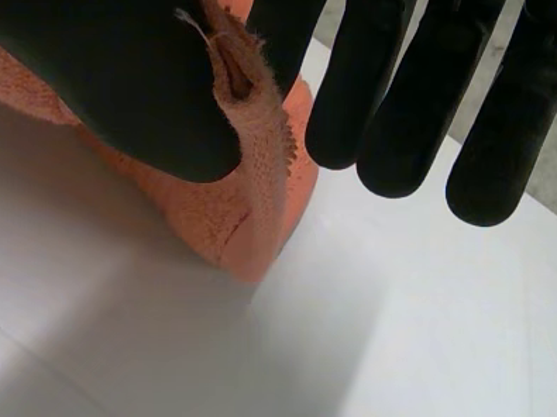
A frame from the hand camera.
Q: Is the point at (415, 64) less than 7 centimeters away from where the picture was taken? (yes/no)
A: No.
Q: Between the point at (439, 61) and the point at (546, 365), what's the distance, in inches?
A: 10.7 inches.
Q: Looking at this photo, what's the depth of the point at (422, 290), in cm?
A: 31.5 centimeters.
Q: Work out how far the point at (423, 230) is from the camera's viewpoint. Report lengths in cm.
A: 37.7 centimeters.
